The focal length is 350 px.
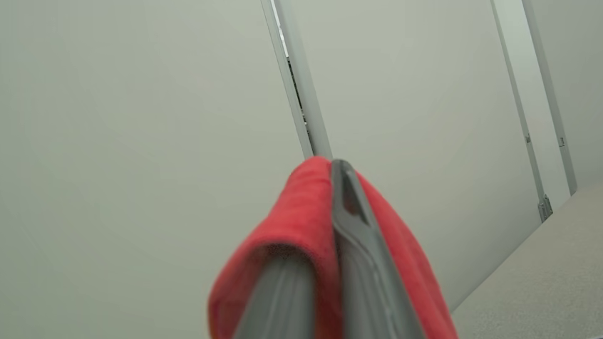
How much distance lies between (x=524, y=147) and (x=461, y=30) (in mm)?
577

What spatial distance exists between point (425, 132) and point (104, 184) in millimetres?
805

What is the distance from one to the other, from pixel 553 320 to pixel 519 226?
93.8 centimetres

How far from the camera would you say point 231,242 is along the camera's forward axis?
0.65m

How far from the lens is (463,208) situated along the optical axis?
1.08 meters

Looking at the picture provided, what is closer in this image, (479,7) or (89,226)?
(89,226)

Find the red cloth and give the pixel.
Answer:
[299,216]

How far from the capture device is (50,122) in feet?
1.70

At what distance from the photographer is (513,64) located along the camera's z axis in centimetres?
129.4

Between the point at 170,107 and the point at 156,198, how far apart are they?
0.505 feet

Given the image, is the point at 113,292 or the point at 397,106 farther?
the point at 397,106

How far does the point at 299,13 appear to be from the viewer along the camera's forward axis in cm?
76.3

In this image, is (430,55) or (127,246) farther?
(430,55)

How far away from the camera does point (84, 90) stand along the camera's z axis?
542 mm

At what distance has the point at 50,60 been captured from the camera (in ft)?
1.71

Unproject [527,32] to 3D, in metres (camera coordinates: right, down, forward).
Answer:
(0.857, -0.520, 1.199)

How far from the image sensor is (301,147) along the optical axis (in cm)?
75.6

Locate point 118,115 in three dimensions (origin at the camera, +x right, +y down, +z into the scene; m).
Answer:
(-0.285, -0.086, 0.567)
